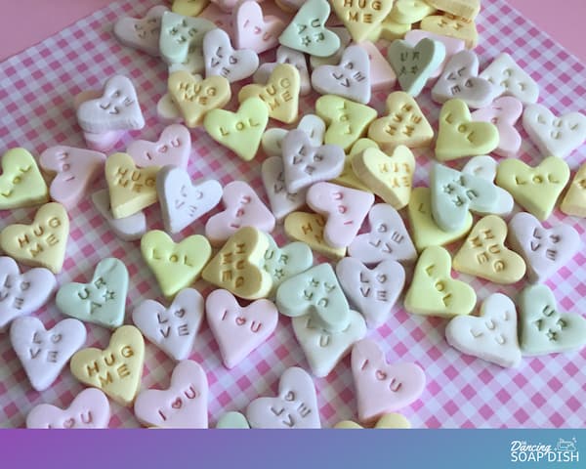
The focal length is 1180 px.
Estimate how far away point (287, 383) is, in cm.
35.4
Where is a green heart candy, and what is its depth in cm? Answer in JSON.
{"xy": [98, 295], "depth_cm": 36.7}
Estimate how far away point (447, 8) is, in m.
0.43
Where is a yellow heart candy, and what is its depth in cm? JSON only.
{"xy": [113, 365], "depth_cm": 35.5}
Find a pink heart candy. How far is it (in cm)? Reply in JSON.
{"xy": [383, 381], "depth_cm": 35.5}
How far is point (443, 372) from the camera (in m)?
0.36
